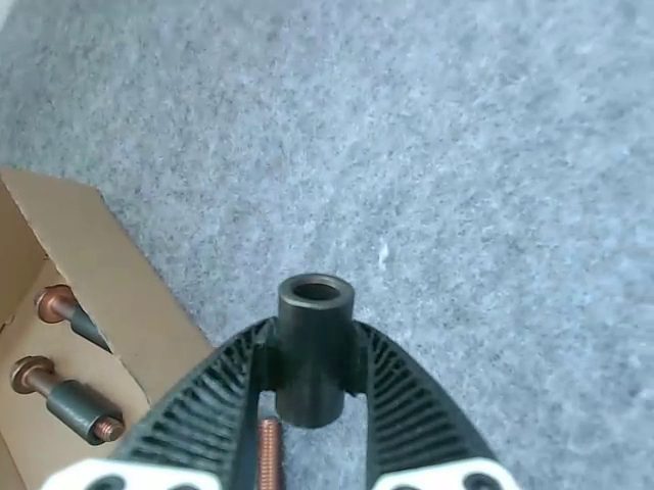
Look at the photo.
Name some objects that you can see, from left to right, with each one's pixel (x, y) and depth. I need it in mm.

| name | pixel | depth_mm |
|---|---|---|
| copper bolt | [30, 375] | 240 |
| cardboard box | [52, 230] | 200 |
| copper bolt | [55, 303] | 236 |
| copper bolt | [107, 429] | 216 |
| copper bolt | [270, 475] | 184 |

